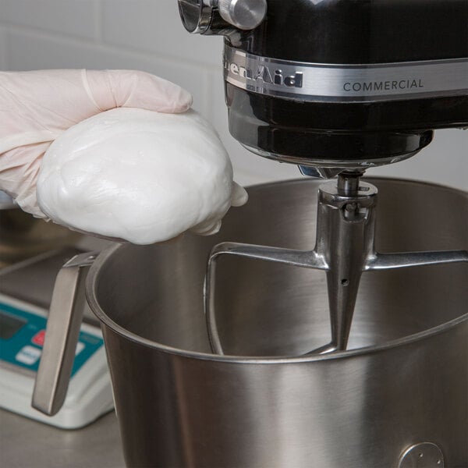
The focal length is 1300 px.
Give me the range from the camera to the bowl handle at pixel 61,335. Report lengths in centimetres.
75 cm.
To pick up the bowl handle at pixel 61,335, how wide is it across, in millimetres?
18 mm.
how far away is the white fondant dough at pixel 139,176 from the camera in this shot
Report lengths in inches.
25 in.
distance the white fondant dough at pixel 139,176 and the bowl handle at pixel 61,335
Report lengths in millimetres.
148 mm.
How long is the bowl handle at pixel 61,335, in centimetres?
9 cm.
